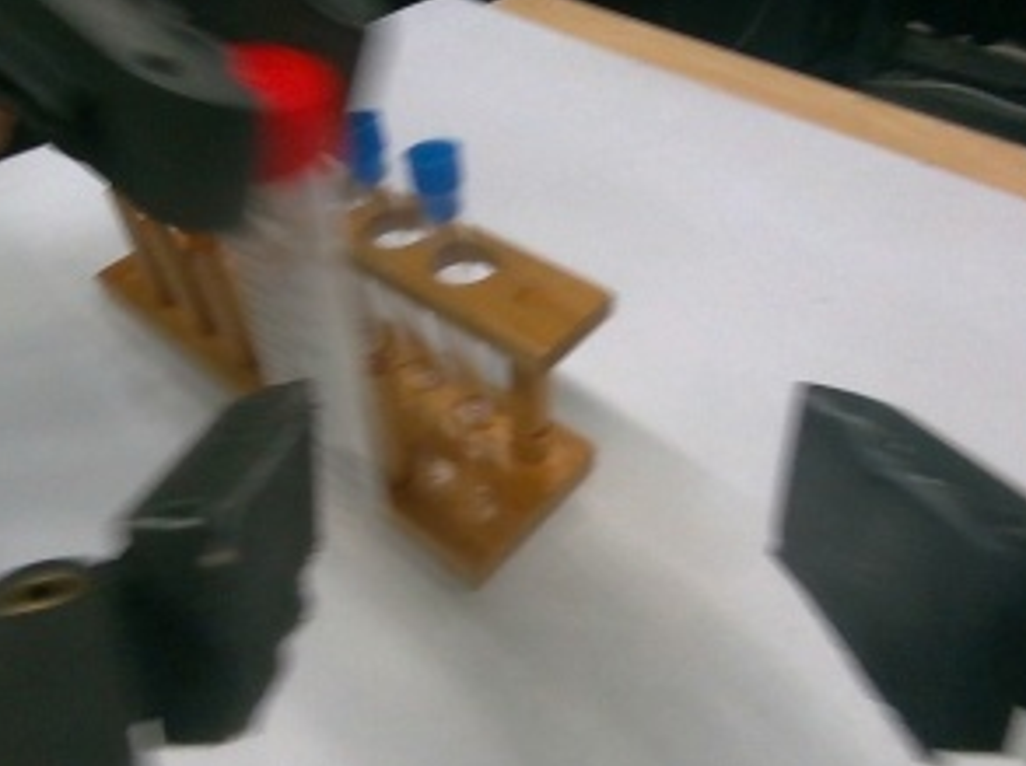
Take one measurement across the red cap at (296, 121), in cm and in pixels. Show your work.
Actual span ~ 1.6 cm
Edges: (276, 48), (308, 163)
Span in the image = sqrt((308 - 276)**2 + (163 - 48)**2) = 119 px
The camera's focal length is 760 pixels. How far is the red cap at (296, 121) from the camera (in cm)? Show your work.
Depth = focal length * actual span / span in the image = 760 * 1.6 / 119 = 10.2 cm
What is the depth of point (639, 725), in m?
0.222
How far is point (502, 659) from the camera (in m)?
0.238
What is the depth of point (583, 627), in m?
0.244
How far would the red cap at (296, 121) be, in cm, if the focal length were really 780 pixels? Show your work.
Depth = focal length * actual span / span in the image = 780 * 1.6 / 119 = 10.5 cm
